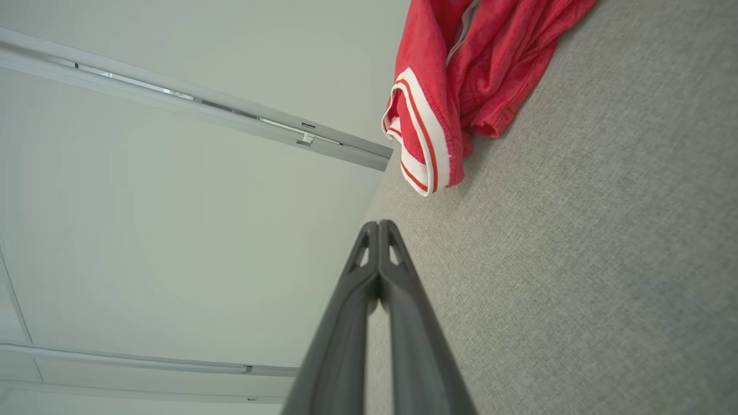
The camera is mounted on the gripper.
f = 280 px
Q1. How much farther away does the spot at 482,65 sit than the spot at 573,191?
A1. 0.037 m more distance.

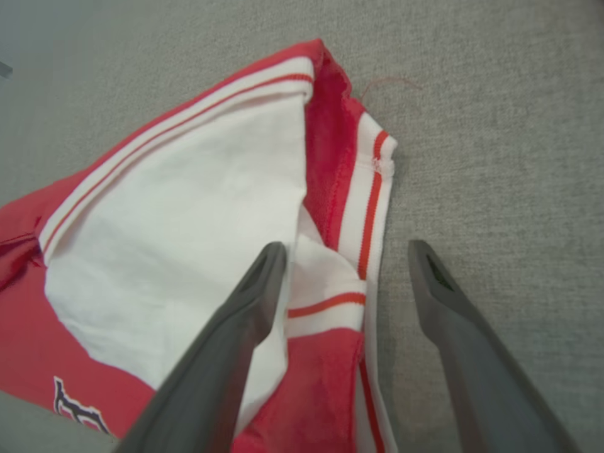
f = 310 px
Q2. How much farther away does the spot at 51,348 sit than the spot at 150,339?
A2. 0.066 m more distance.

